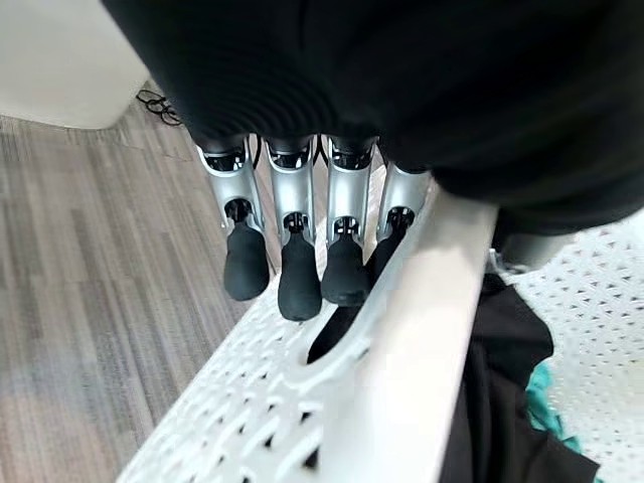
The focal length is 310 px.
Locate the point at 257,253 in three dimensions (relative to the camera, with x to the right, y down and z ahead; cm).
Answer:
(-2.7, -0.2, 11.6)

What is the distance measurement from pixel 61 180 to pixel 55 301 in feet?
1.043

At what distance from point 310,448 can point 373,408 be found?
0.023 meters

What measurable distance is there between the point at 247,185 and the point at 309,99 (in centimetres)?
5.6

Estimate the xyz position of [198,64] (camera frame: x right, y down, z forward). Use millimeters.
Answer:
(-27, -40, 64)

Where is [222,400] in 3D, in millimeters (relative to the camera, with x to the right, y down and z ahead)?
(-47, 63, 139)

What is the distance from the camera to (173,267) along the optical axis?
848 millimetres

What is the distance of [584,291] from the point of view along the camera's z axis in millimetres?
240

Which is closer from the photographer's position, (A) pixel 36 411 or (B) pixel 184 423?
(B) pixel 184 423

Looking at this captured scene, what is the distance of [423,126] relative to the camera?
69 millimetres

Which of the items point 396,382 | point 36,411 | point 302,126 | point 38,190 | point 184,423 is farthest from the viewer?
point 38,190

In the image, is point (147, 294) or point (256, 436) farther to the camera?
point (147, 294)

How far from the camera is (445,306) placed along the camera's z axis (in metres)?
0.069

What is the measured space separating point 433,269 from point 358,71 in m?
0.044

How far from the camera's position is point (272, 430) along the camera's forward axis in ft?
0.299

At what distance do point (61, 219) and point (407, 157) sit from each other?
89.8cm

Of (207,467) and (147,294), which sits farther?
(147,294)

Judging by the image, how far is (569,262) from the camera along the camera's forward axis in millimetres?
227

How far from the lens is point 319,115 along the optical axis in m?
0.080

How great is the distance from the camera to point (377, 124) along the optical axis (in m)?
0.075

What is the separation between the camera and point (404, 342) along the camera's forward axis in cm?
6.7

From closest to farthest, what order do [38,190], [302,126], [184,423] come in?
1. [302,126]
2. [184,423]
3. [38,190]

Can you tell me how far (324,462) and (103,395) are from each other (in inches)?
28.58
